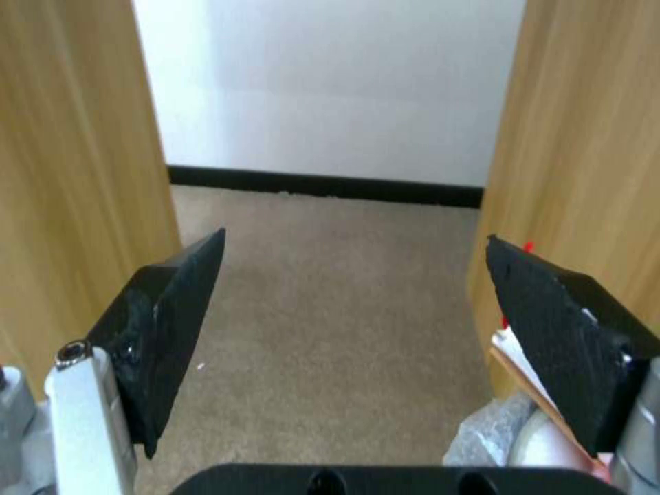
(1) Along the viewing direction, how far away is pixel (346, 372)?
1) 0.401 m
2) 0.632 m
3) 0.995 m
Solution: 2)
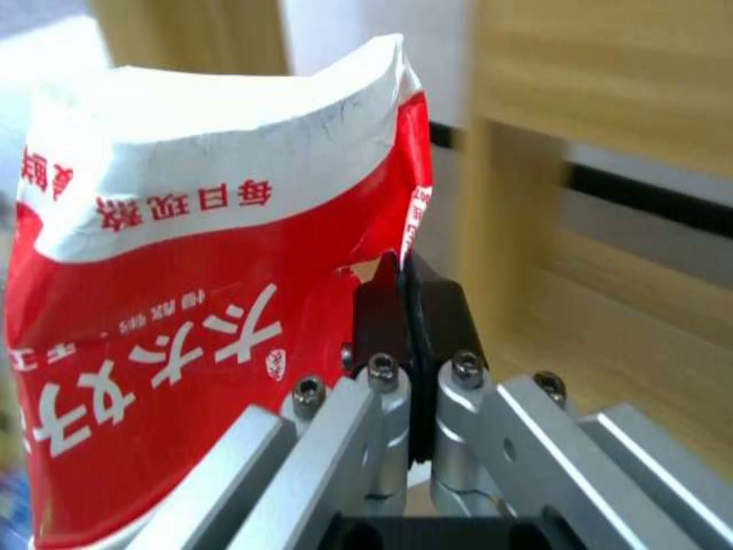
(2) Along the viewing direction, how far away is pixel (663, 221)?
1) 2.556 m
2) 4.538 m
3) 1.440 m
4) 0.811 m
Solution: 4)
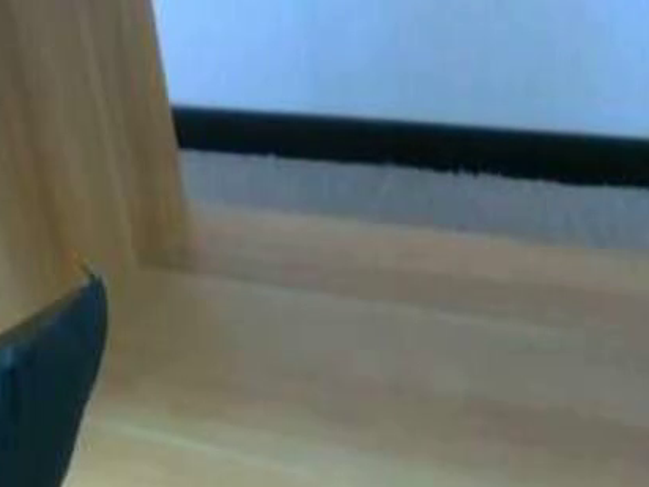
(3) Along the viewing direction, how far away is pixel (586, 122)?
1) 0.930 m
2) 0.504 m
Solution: 1)
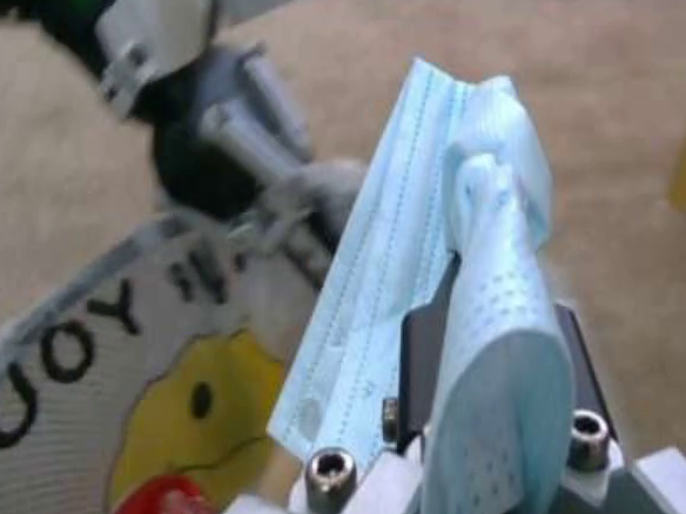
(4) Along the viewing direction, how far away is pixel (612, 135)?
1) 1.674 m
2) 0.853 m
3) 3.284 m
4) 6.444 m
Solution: 2)
